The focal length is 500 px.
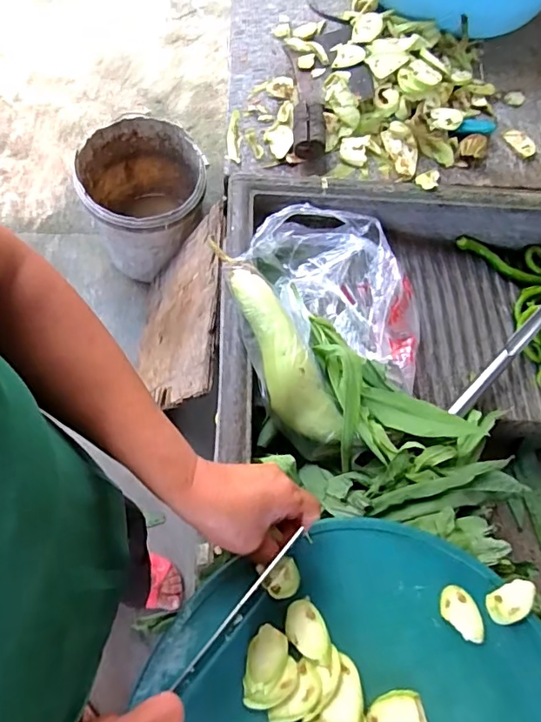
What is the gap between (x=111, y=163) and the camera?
125.8 centimetres

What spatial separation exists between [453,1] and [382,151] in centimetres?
32.7

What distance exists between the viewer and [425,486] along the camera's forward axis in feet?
1.658

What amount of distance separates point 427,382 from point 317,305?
5.99 inches

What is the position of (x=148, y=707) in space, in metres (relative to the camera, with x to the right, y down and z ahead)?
(-0.068, 0.191, 0.301)

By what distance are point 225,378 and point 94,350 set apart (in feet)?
0.567

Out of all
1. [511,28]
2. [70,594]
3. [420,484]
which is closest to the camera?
[70,594]

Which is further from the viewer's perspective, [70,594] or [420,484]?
[420,484]

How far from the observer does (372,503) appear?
494mm

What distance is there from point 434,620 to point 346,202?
1.432 ft

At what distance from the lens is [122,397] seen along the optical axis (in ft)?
1.151

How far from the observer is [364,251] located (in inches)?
23.00

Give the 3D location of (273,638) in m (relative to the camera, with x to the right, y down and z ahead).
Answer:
(0.002, 0.205, 0.400)

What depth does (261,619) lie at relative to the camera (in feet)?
1.347

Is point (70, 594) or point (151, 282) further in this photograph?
point (151, 282)

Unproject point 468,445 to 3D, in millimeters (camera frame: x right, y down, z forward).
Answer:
(208, 86, 541)

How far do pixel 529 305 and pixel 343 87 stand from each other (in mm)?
372

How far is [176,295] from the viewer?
3.639 feet

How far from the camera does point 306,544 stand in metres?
0.438

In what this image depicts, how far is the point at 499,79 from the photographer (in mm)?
700

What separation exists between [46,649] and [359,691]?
0.773ft

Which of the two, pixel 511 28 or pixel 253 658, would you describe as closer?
pixel 253 658

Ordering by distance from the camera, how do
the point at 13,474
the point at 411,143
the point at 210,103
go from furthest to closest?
the point at 210,103 > the point at 411,143 > the point at 13,474
